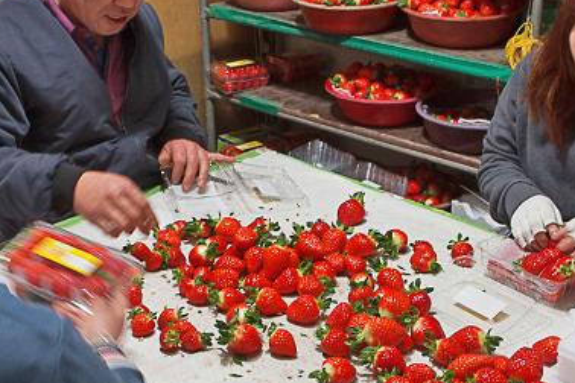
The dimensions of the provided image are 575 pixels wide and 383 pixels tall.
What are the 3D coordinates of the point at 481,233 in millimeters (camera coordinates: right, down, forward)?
(478, 105, 2131)

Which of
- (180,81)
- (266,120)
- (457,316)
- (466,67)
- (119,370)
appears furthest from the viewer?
(266,120)

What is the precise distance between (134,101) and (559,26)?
3.80 feet

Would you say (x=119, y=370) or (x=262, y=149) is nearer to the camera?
(x=119, y=370)

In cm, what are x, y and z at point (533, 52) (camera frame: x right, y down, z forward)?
(64, -36, 226)

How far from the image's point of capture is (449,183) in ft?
12.5

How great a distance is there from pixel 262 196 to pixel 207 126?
220cm

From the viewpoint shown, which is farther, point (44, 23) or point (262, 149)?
point (262, 149)

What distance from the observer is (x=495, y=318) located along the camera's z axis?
1.76 m

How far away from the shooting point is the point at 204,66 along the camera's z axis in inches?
169

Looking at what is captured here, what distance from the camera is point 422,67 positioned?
3.96 m

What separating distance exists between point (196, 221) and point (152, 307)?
0.34 meters

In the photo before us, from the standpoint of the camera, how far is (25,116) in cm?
218

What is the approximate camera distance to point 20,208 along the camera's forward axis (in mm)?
2069

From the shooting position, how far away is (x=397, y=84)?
3.76m

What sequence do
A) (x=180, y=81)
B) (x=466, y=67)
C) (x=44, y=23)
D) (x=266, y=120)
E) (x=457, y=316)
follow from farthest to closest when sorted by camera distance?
(x=266, y=120), (x=466, y=67), (x=180, y=81), (x=44, y=23), (x=457, y=316)

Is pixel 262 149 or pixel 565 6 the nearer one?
pixel 565 6

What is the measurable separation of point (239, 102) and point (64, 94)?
6.59ft

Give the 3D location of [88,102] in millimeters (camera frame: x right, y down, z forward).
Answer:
(-547, -246, 2255)

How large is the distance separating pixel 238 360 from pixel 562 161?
107 cm

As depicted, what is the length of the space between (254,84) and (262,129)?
0.39 metres

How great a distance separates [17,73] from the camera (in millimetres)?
2151

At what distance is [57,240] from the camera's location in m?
1.34
